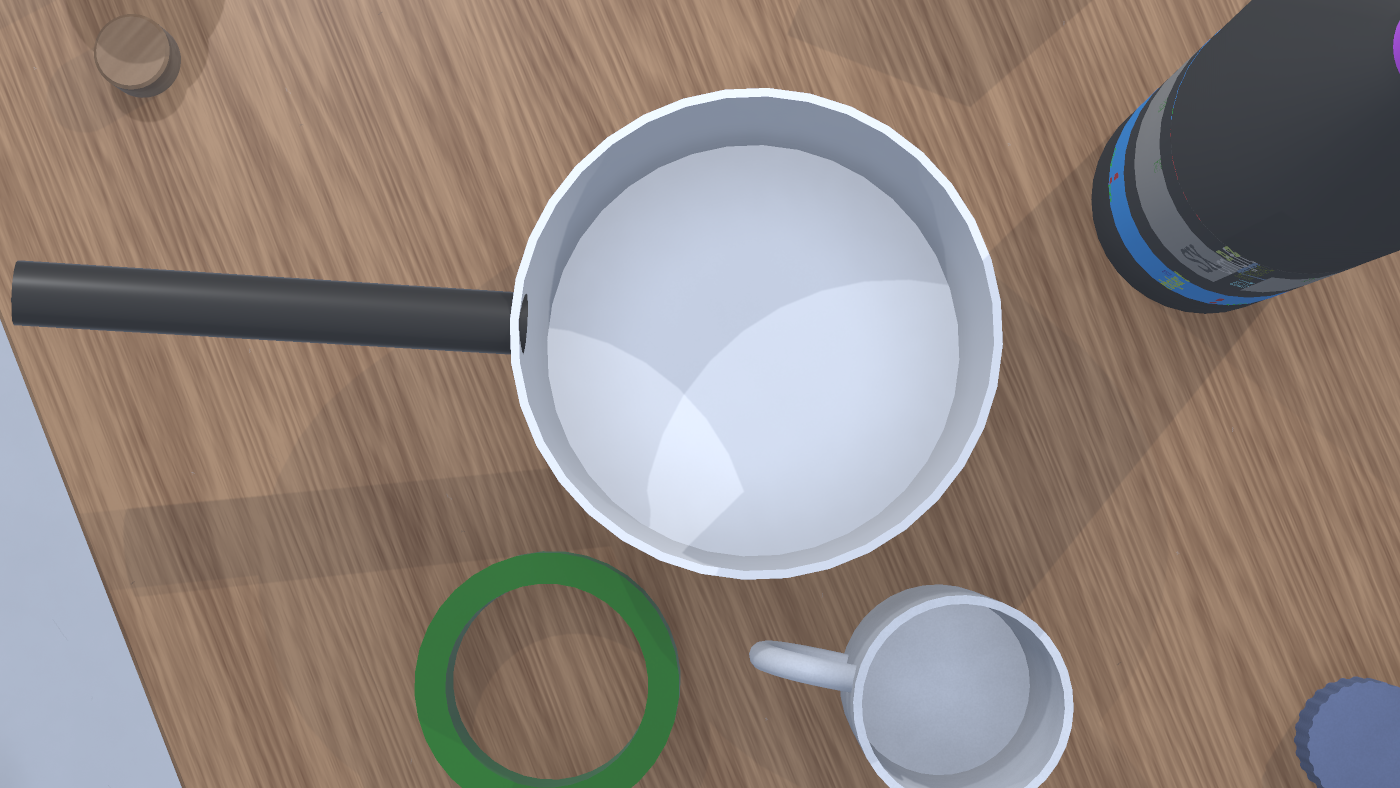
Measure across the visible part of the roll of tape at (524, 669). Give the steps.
True size ≈ 9.9 cm
Endpoints: (415, 669), (679, 669)
Size in pixels = 679 − 415 = 264 px
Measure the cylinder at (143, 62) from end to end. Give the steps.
True size ≈ 3.3 cm
Endpoints: (106, 25), (168, 87)
Size in pixels = √((168 − 106)² + (87 − 25)²) = 88 px
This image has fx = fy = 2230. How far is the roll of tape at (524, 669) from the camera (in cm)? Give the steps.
Distance = focal length × true size / size in pixels = 2230 × 9.9 / 264 = 83.6 cm
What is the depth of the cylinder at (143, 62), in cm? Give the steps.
Distance = focal length × true size / size in pixels = 2230 × 3.3 / 88 = 83.6 cm
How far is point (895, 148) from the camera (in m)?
0.779
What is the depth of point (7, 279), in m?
0.868
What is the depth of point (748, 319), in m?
0.860
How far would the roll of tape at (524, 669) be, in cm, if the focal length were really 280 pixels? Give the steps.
Distance = focal length × true size / size in pixels = 280 × 9.9 / 264 = 10.5 cm
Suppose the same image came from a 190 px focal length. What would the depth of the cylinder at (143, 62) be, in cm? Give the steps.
Distance = focal length × true size / size in pixels = 190 × 3.3 / 88 = 7.1 cm
